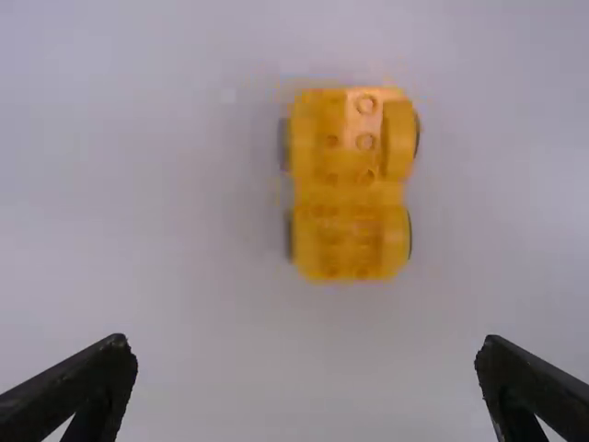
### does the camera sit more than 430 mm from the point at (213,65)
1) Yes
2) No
2) No

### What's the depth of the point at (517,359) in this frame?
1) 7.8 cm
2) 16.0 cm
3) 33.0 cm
1) 7.8 cm

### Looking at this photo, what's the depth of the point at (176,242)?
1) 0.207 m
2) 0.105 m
1) 0.207 m

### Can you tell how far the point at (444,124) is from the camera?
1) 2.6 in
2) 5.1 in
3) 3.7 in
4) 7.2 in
4) 7.2 in

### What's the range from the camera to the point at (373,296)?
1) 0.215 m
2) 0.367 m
1) 0.215 m

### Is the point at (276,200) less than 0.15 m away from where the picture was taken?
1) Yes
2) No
2) No

